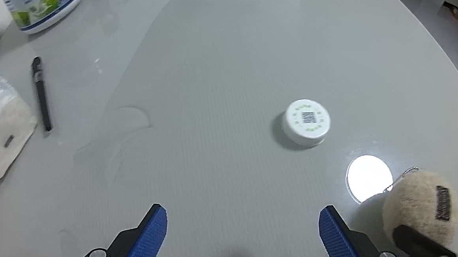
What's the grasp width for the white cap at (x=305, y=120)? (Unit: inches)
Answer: Around 1.5 in, I'd say.
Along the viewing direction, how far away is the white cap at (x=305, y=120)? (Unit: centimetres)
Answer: That's 18.9 cm.
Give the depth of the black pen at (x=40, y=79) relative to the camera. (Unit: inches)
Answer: Roughly 8.1 in.
